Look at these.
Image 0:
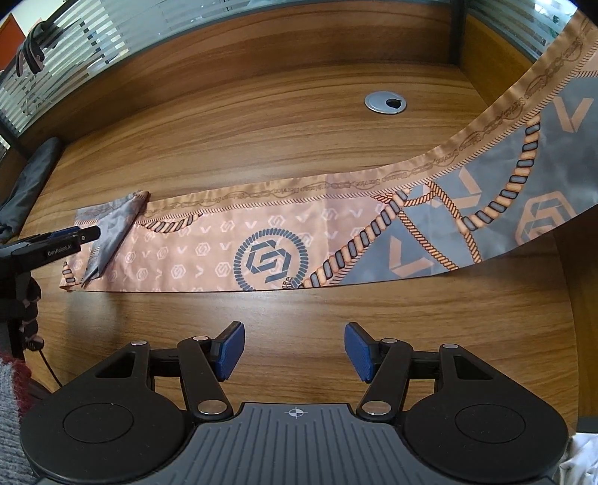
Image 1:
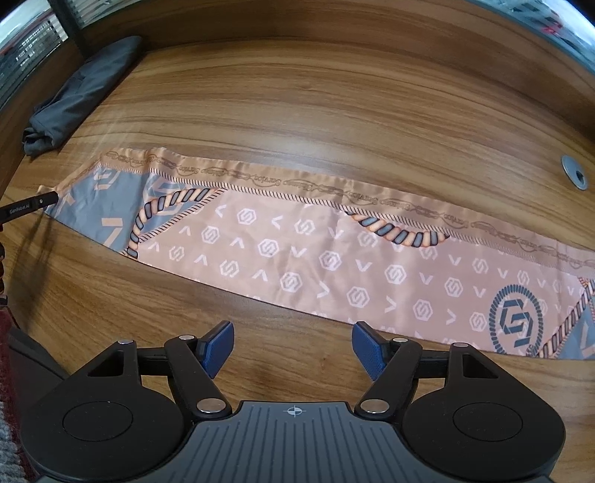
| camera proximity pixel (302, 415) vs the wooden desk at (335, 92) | Pixel (302, 415). |
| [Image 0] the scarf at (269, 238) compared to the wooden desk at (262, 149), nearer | The scarf. |
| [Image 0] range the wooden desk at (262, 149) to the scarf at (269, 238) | 15.3 cm. |
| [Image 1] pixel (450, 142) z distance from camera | 27.8 cm. |
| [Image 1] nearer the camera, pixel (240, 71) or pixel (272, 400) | Pixel (272, 400). |
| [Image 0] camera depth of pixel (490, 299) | 20.9 cm. |
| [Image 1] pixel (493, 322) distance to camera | 19.5 cm. |
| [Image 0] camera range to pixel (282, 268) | 26.5 cm. |
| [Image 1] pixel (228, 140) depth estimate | 30.3 cm. |
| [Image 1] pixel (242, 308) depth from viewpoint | 22.7 cm. |
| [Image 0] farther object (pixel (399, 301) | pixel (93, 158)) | Pixel (93, 158). |
